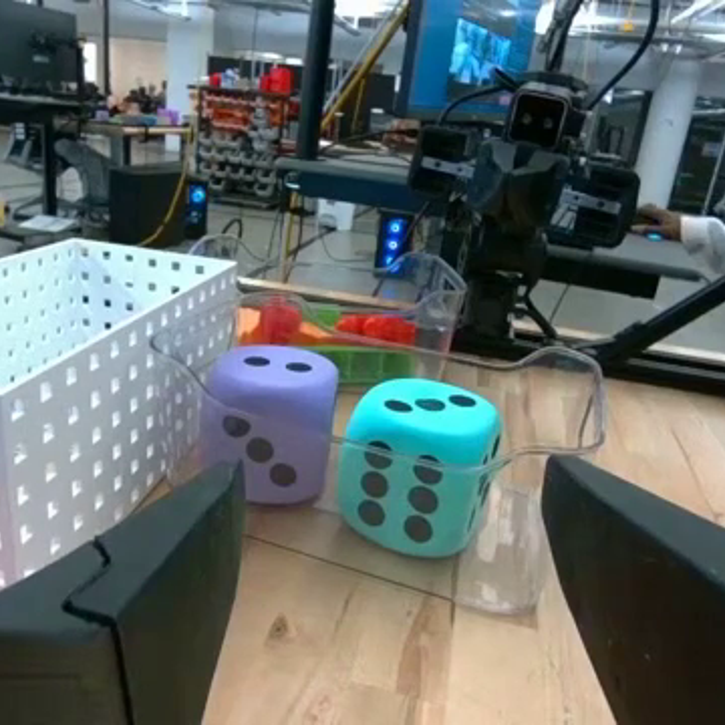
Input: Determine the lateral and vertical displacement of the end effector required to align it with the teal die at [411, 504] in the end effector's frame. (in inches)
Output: right by 1.2 in, down by 5.5 in
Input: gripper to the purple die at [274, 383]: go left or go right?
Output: left
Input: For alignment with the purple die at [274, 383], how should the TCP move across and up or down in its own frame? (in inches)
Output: left by 2.0 in, down by 3.4 in
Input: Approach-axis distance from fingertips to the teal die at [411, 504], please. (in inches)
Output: approximately 8.7 in
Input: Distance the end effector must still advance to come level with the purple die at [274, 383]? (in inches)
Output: approximately 10.6 in
